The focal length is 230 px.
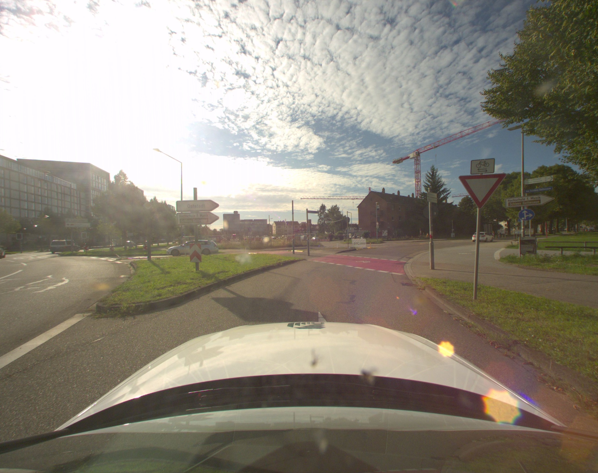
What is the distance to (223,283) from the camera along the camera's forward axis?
7399 mm

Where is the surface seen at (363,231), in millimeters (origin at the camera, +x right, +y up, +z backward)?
(18352, 1524, -63885)

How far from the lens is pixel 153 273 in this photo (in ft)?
30.3

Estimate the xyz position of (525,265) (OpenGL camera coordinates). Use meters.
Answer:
(9.86, -1.25, -9.72)

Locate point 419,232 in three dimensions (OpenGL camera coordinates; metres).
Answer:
(29.89, 0.95, -55.62)

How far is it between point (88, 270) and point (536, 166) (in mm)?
17479

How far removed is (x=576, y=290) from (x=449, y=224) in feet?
198

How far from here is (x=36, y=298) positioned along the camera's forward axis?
6.08m

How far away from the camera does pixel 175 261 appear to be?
1357 cm

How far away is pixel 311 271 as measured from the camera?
379 inches

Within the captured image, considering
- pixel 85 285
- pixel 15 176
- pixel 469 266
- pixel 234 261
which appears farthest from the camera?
pixel 15 176

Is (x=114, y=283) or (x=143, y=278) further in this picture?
(x=114, y=283)

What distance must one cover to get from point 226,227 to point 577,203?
77.1 meters

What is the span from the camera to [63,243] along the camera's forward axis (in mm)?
34997

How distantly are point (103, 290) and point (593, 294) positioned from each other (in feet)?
42.9

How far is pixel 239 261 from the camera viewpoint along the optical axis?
12.5 metres

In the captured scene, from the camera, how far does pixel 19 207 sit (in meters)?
78.4

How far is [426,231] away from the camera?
58.8 metres

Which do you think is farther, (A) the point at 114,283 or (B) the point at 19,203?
(B) the point at 19,203

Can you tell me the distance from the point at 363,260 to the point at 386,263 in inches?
67.3

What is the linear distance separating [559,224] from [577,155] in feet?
267

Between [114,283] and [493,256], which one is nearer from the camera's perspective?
[114,283]

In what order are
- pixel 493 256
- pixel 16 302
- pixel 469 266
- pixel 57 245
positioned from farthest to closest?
pixel 57 245 > pixel 493 256 > pixel 469 266 > pixel 16 302
